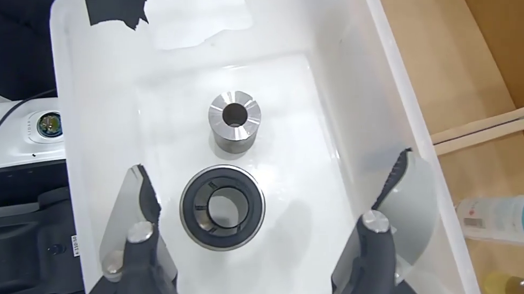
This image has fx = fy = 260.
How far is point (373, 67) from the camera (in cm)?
16.8
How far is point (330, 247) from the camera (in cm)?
22.4
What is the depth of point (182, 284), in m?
0.206
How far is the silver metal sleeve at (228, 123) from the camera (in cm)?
18.0
